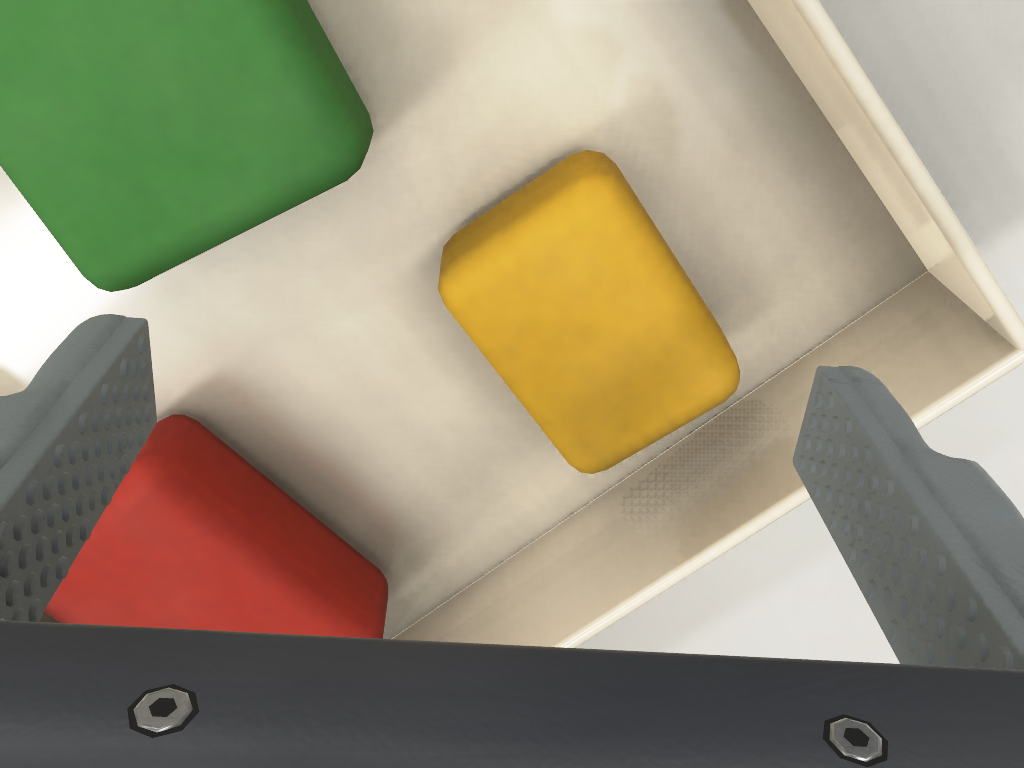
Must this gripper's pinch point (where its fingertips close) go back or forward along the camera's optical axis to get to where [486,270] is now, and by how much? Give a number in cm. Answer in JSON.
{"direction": "forward", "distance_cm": 5.0}

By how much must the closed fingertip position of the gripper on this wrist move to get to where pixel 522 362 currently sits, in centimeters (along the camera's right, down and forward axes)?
(0.7, -0.7, 6.0)

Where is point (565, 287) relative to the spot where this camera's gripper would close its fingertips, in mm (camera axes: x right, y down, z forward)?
(16, -23, 51)

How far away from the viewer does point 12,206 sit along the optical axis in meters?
0.237

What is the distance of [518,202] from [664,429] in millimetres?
65

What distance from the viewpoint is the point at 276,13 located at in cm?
18.9

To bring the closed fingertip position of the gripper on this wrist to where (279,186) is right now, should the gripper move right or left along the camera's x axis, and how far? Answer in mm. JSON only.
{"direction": "left", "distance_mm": 45}

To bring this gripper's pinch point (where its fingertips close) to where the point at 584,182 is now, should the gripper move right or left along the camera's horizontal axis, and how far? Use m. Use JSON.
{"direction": "right", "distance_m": 0.020}

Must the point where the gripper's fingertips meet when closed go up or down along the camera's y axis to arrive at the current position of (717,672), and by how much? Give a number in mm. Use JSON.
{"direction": "down", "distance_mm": 21}

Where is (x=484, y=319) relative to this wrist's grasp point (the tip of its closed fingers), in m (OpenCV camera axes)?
(-0.002, -0.016, 0.055)

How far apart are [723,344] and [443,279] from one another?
68 mm

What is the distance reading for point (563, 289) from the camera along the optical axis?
0.215 meters

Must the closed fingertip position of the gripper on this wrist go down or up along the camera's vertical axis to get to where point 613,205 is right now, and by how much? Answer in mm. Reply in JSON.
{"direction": "up", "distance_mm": 40}

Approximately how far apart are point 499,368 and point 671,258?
47mm

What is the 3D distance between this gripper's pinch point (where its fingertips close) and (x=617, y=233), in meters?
0.064

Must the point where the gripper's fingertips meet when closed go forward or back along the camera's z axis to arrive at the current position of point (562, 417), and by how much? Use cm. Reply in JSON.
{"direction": "forward", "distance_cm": 6.7}

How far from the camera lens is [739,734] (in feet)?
0.232

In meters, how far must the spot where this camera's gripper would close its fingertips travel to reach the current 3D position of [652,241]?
0.070

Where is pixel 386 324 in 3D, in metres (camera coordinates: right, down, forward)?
(-0.033, -0.016, 0.255)

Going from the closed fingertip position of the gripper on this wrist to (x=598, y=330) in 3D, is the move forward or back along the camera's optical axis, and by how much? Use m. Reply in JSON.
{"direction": "forward", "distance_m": 0.056}
